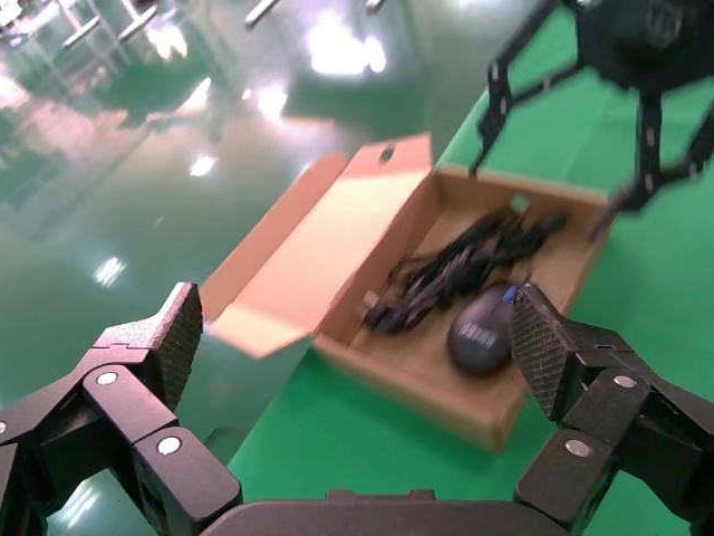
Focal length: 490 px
(1) What depth does the camera see the box at [412, 385] at in centimetres? Roughly is fine.
Solution: roughly 39 centimeters
(2) What depth does the camera see the spot at [362, 365] at in centimetres? Roughly is fine.
Solution: roughly 42 centimeters
(3) What depth does the camera see the spot at [434, 432] at in centimetres? Roughly is fine.
Solution: roughly 41 centimeters
